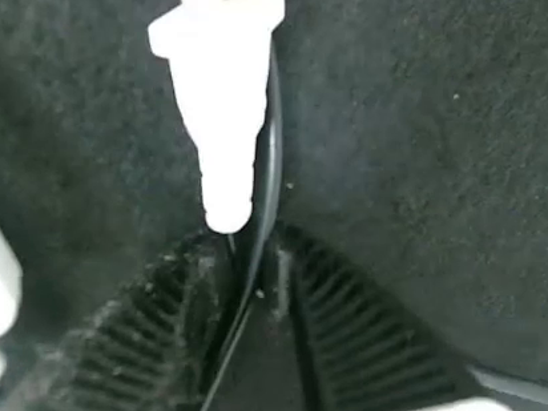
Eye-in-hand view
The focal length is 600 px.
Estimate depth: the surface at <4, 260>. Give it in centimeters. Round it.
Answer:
11 cm.
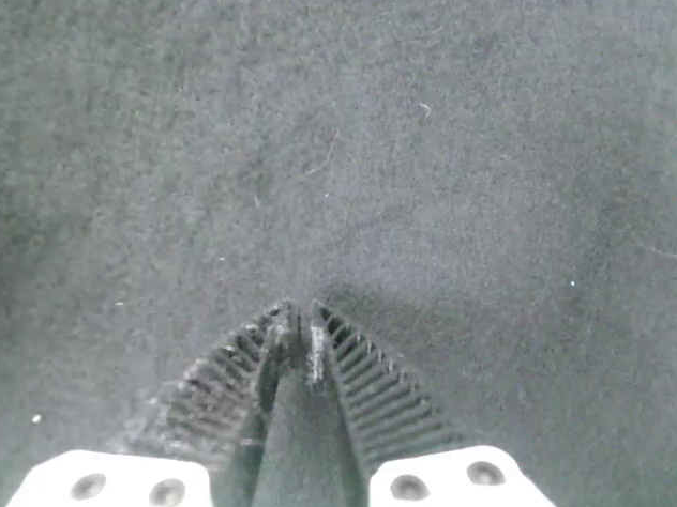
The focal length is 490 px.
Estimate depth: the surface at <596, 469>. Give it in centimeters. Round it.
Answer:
15 cm.
